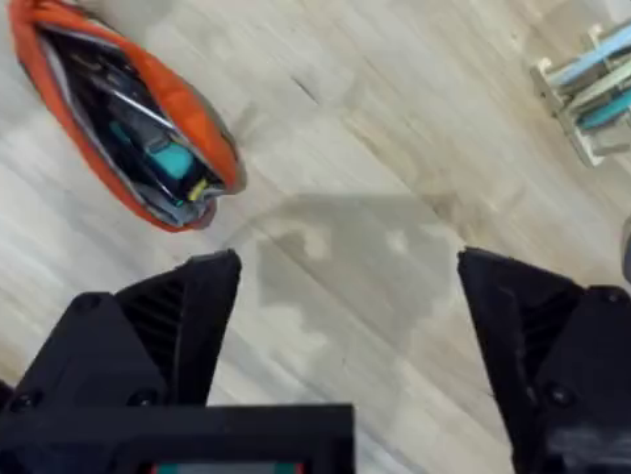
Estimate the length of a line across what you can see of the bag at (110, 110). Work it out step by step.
Actual size ≈ 9.2 cm
Endpoints: (73, 142), (164, 66)
Size in pixels = √((164 - 73)² + (142 - 66)²) = 119 px
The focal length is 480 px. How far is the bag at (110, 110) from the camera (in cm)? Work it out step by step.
Distance from the camera = focal length · actual size / size in pixels = 480 · 9.2 / 119 = 37.1 cm
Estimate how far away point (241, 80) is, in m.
0.471
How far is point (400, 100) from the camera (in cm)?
49.3
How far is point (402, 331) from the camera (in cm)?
51.1
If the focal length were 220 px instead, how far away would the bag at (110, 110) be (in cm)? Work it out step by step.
Distance from the camera = focal length · actual size / size in pixels = 220 · 9.2 / 119 = 17.0 cm
